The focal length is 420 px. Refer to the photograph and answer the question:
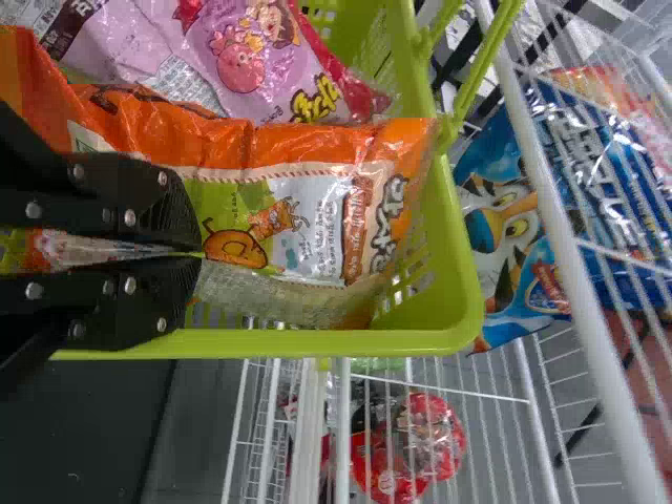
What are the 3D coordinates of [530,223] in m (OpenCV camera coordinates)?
(0.190, -0.027, 0.412)

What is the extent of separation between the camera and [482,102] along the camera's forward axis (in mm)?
2297

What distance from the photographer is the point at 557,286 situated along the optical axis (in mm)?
388

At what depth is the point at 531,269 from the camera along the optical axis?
405 mm

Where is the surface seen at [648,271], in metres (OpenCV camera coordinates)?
(0.267, 0.019, 0.355)

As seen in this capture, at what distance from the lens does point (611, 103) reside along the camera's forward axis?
42.1 cm

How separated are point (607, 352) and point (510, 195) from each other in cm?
28.3

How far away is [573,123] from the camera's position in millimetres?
410

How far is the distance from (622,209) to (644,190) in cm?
3.4

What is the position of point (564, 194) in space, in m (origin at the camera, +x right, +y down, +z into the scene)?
(0.217, -0.053, 0.400)

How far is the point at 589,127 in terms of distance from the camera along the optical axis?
1.327 ft

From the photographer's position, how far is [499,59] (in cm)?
30.2

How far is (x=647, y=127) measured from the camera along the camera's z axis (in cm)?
41.1

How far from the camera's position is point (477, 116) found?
7.459ft
